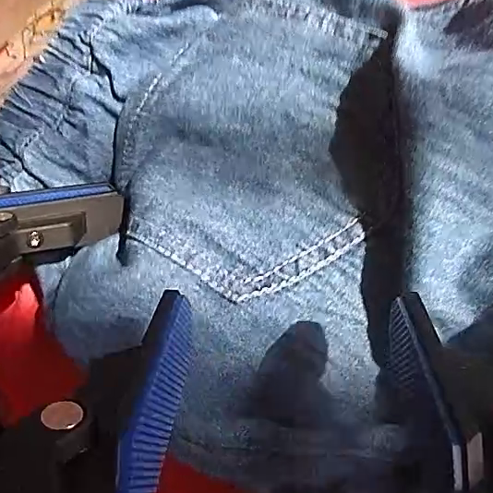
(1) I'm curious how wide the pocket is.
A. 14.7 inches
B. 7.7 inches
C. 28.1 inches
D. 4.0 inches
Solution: D. 4.0 inches
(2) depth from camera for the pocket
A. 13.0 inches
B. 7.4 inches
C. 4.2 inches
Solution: B. 7.4 inches
